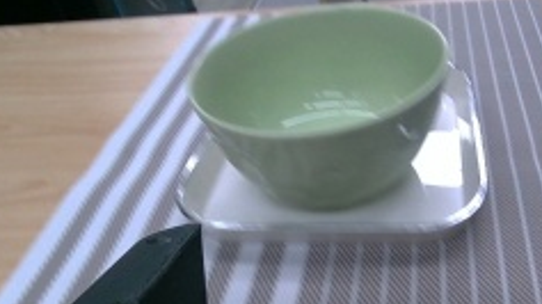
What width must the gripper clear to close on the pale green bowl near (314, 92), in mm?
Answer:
The pale green bowl near (314, 92): about 109 mm.
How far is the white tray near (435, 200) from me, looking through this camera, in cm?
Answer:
Its depth is about 25.3 cm.
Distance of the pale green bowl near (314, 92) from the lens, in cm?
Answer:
Depth: 28.8 cm.
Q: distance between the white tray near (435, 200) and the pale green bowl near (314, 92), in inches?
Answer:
approx 3.8 in
